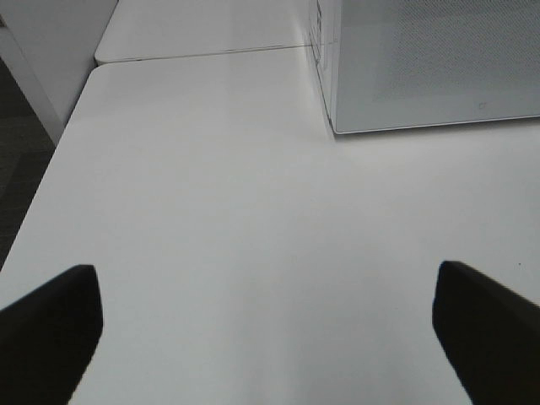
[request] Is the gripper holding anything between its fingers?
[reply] No, there is nothing between the gripper's fingers.
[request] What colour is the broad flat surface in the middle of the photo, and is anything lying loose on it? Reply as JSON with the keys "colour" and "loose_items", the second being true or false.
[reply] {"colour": "white", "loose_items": false}
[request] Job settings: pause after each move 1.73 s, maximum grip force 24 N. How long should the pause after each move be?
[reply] The pause after each move should be 1.73 s.
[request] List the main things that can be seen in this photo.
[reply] There is a white flat surface, part of a grey box-like object at the top right, and two dark gripper fingers in the lower corners.
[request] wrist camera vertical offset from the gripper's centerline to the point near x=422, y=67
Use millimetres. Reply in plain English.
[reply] In end-effector coordinates, the vertical delta from the gripper's pointing axis to the point near x=422, y=67 is 29 mm up.
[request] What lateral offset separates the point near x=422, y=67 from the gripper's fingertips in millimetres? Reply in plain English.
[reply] Laterally, the point near x=422, y=67 lies away from the gripper tips by 171 mm right.
